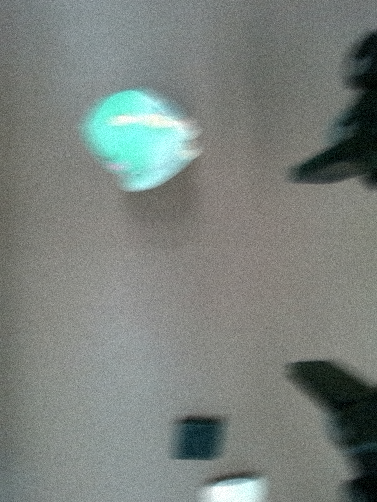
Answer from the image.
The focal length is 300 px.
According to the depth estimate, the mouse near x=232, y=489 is 59cm from the camera.
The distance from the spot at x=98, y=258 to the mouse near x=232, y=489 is 52cm.
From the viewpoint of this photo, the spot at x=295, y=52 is 55cm away.
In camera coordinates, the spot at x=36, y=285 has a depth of 54cm.
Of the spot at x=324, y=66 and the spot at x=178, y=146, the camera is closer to the spot at x=178, y=146.
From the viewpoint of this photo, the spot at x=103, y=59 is 52cm away.
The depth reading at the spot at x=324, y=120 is 57cm.
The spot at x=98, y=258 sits 54cm from the camera.
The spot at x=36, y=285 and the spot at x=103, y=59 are 41cm apart.
